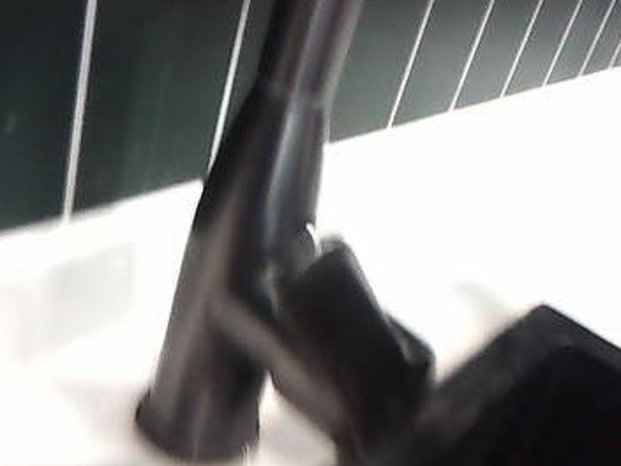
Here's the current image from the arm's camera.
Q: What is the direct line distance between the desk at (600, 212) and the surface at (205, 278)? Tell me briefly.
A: Roughly 0.441 metres in a straight line.
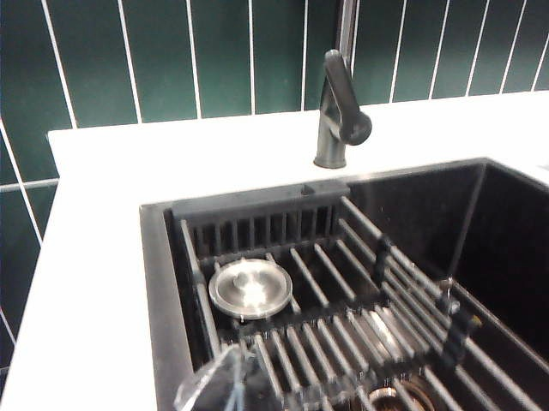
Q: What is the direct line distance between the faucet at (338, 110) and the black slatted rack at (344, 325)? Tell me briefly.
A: Roughly 0.247 metres in a straight line.
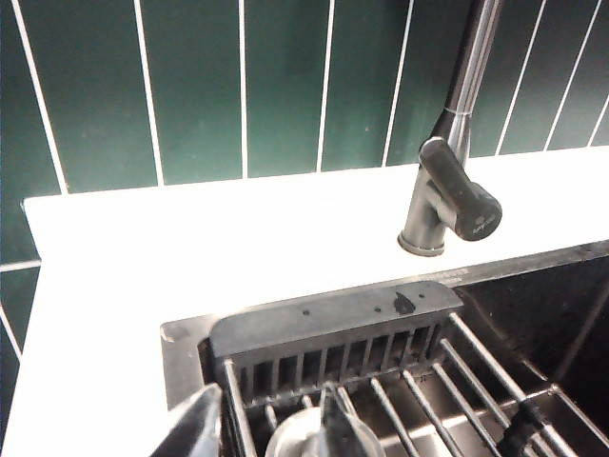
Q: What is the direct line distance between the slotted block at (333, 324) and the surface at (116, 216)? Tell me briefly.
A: Roughly 0.219 metres in a straight line.
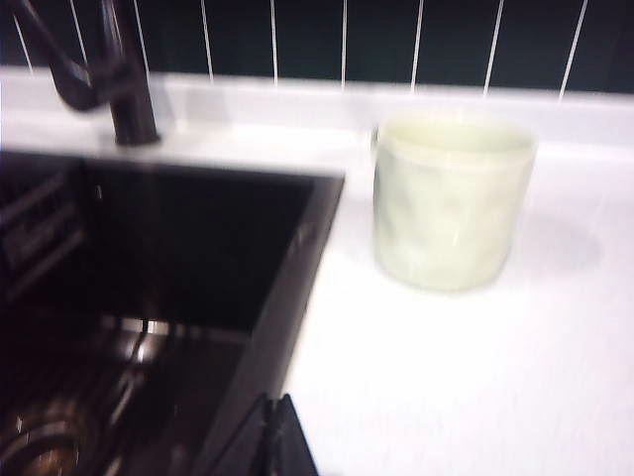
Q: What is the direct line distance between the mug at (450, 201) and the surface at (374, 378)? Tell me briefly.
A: Roughly 0.099 metres in a straight line.
